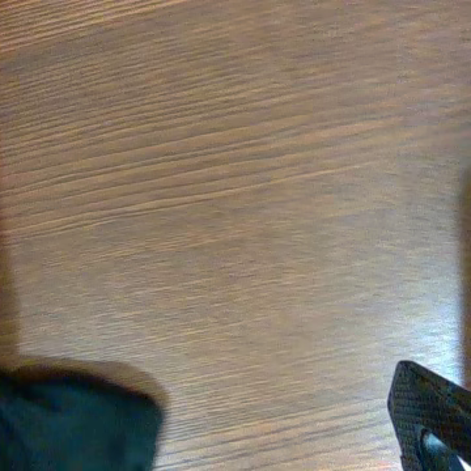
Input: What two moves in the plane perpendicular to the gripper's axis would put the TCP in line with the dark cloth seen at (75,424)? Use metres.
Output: Left by 0.066 m, down by 0.137 m.
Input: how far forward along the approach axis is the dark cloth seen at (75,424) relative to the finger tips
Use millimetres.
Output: 104 mm.
